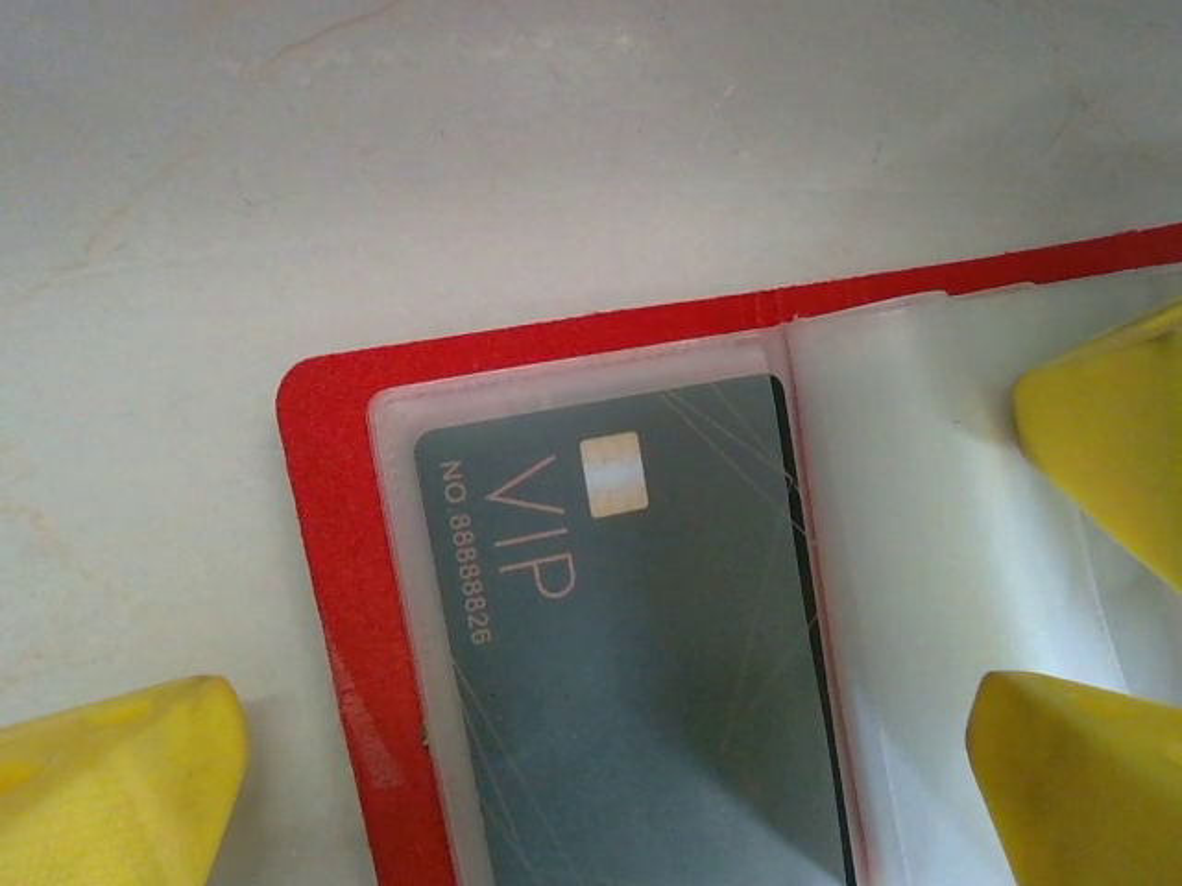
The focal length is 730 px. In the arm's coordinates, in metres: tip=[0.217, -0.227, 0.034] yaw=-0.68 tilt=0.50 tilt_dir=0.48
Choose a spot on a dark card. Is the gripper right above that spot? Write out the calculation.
Dark card: pixel (617, 543)
Spot straight below the gripper: (591, 692)
Offset right in the image ≈ 0.004 m
Offset up in the image ≈ 0.021 m
Image right, in the arm's axes = (cos(yaw), sin(yaw)) = (cos(-0.68), sin(-0.68)) = (0.778, -0.629)
Image up, in the arm's axes = (-sin(yaw), cos(yaw)) = (0.629, 0.778)
Move = offset right · image right + offset up · image up = 0.004 · (0.778, -0.629) + 0.021 · (0.629, 0.778) = (0.016, 0.014) m
New position = tip + move = (0.217, -0.227) + (0.016, 0.014) = (0.233, -0.213) m
Distance to move = √(0.016² + 0.014²) = 0.021 m
Lined up (within 0.02 m)? 0.021 ≥ 0.02, so no
